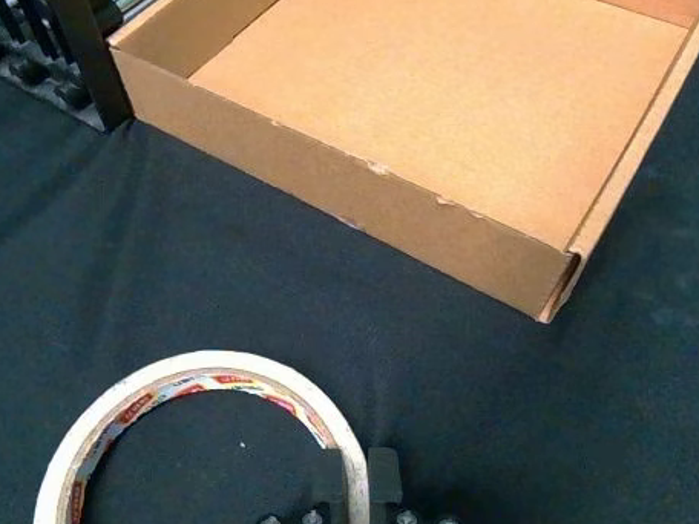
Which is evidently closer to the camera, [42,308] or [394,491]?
[394,491]

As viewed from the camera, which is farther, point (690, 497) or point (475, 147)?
point (475, 147)

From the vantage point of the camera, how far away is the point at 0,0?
0.253 metres

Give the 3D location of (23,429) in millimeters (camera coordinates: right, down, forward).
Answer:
(-105, 54, 188)

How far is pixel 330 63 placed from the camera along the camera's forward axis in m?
0.289

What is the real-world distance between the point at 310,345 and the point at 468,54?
0.169 metres

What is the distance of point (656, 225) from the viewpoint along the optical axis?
0.232 m

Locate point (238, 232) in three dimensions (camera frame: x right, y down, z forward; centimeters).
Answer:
(-4.3, -1.1, 23.3)

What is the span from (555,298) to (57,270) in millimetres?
180

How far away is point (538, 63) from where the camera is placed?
287 mm

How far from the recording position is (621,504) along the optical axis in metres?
0.174

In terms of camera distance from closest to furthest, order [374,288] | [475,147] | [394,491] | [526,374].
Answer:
[394,491], [526,374], [374,288], [475,147]

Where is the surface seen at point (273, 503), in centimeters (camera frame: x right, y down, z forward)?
(-2.2, 7.1, 17.5)

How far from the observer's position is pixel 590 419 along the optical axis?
0.619ft

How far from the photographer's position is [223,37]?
293 mm

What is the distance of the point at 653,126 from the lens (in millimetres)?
203

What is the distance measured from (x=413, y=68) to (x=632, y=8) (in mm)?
120

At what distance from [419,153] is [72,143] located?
0.151 meters

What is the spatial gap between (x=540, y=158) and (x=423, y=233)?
2.88 inches

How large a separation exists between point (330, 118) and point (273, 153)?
48 millimetres

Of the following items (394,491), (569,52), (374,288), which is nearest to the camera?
(394,491)

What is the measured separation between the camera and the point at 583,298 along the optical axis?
0.214 meters

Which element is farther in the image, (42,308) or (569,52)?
(569,52)
